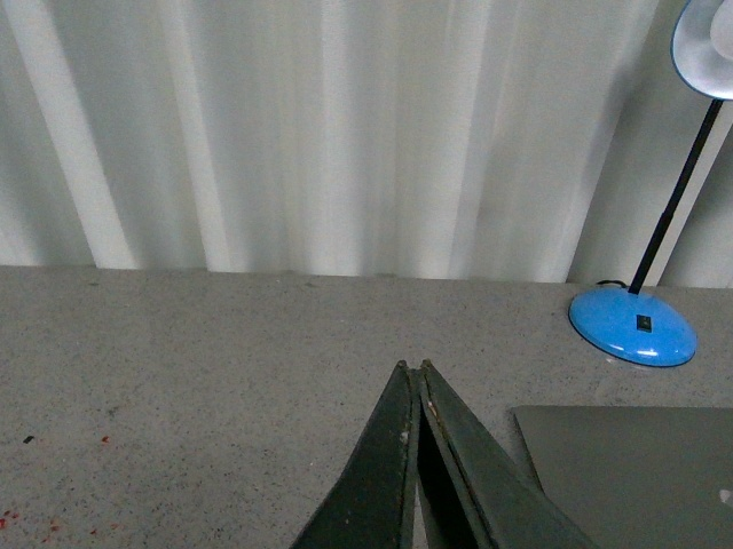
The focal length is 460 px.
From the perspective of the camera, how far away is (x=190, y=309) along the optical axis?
0.544 metres

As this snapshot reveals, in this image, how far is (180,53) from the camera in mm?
466

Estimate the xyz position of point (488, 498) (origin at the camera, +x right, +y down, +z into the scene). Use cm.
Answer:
(1.7, 3.0, 6.3)

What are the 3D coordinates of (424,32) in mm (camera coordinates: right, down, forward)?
(59, -255, 464)

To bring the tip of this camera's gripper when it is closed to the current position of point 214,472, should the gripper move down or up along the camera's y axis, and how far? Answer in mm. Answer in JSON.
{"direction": "down", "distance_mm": 130}

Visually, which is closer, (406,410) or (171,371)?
(406,410)

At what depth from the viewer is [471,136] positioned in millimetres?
521

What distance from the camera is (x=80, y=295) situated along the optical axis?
0.561 meters

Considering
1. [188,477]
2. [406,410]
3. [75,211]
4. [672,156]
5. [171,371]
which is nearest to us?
[406,410]

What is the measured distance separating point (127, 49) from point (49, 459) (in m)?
0.401

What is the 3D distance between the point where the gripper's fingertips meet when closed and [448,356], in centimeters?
40.2

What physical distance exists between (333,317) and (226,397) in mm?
163

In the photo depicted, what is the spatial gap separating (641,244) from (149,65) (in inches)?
24.07

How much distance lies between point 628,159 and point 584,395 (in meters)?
0.286

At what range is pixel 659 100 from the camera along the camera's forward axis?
494mm

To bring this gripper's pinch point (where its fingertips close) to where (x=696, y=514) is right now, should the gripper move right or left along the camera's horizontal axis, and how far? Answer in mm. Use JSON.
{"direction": "right", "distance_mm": 242}

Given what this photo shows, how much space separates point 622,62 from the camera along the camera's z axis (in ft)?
1.572

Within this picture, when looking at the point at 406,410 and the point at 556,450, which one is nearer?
the point at 406,410

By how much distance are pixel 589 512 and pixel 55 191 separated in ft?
2.203

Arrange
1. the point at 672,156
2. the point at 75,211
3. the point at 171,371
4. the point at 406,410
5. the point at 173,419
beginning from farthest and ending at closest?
the point at 75,211 → the point at 672,156 → the point at 171,371 → the point at 173,419 → the point at 406,410

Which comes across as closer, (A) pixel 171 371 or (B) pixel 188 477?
(B) pixel 188 477

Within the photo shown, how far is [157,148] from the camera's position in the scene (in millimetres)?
537

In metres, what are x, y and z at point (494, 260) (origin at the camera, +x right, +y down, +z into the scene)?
(0.173, -0.029, 0.619)

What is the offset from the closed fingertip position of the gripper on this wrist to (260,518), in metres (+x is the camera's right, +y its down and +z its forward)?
(-0.085, 0.150, 0.227)

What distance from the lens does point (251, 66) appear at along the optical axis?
48.9 centimetres

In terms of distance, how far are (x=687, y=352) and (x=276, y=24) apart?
558 mm

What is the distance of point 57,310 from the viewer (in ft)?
1.743
